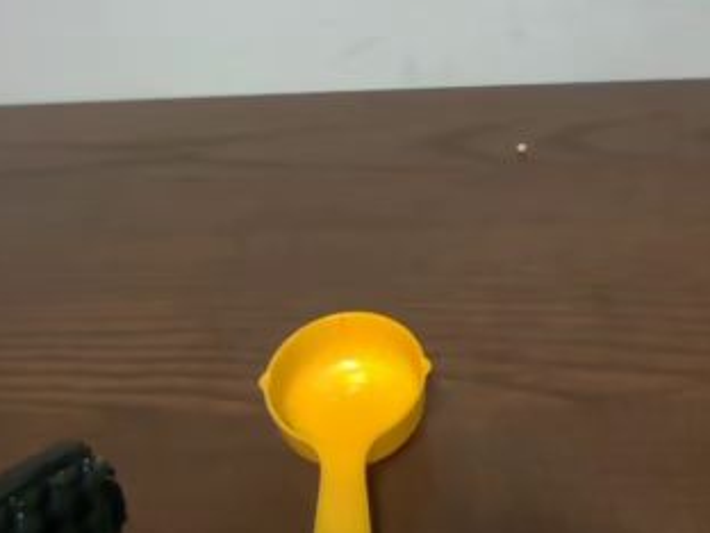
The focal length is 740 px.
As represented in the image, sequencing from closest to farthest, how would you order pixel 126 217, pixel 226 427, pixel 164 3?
pixel 226 427
pixel 126 217
pixel 164 3

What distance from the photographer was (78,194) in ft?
1.707

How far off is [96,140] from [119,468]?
1.106ft

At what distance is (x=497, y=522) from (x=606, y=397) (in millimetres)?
77

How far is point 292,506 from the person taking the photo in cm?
29.3

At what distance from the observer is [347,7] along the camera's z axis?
57.8 cm

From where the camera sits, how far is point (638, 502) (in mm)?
267

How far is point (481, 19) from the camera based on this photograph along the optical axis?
1.859ft

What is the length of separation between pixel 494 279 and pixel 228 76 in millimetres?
340

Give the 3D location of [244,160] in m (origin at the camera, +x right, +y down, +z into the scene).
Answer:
(-0.075, -0.075, 0.533)

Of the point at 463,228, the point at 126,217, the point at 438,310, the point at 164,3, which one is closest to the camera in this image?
the point at 438,310

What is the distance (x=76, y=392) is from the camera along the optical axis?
1.190 ft

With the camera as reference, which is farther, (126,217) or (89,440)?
(126,217)

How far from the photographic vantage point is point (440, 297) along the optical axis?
0.381 m

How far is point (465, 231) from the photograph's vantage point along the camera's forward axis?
42.6 cm

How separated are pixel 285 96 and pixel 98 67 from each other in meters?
0.156

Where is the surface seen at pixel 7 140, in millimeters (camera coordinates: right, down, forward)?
(-263, -98, 608)

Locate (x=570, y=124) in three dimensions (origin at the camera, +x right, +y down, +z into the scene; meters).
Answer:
(0.158, -0.104, 0.522)

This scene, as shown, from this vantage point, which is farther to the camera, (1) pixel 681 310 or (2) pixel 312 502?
(1) pixel 681 310

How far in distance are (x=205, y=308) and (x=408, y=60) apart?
0.974 feet

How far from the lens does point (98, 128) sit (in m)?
0.606

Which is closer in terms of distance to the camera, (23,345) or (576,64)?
(23,345)

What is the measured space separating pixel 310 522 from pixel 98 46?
477 millimetres
